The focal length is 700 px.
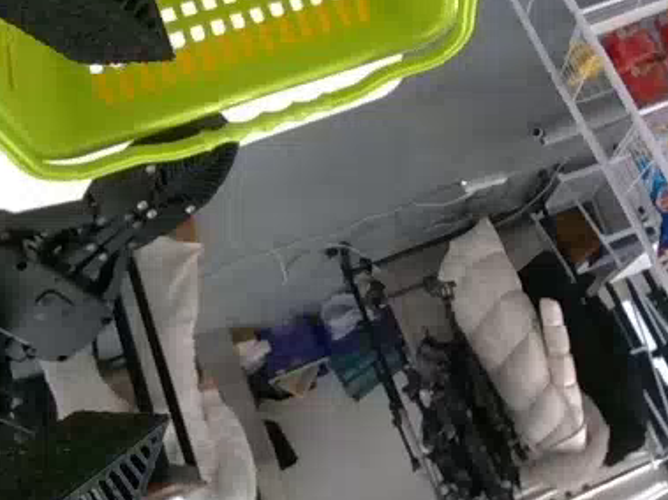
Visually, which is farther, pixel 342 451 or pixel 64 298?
pixel 342 451

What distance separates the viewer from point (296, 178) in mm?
2705

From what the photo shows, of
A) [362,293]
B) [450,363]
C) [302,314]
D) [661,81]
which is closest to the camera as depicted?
[661,81]

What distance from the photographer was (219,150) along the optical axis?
1.438ft

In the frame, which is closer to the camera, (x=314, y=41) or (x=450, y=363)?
(x=314, y=41)

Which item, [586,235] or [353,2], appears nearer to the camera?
[353,2]

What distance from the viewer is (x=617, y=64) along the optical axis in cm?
158.9

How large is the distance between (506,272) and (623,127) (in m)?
0.89

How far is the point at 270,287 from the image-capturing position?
367.5 centimetres

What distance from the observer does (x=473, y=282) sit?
3.34 metres

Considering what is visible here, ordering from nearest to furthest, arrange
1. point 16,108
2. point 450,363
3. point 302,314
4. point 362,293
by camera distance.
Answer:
1. point 16,108
2. point 450,363
3. point 362,293
4. point 302,314

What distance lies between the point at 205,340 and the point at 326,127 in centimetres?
183.8

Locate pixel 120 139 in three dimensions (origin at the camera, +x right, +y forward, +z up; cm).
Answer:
(-12.0, 40.9, 6.3)

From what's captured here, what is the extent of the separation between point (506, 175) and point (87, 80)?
3138mm

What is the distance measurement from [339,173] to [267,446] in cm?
174.8

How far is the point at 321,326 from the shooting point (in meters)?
4.35

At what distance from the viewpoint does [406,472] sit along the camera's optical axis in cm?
471.4

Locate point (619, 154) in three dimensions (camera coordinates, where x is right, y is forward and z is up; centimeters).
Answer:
(67.7, 157.4, 22.9)

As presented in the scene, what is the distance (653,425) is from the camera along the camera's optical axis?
3.63 metres

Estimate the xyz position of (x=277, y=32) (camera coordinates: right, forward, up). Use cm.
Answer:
(-3.3, 41.8, 13.0)

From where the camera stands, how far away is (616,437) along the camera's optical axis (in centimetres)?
316.3

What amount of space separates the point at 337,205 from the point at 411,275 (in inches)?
35.06

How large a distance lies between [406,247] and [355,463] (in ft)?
5.98
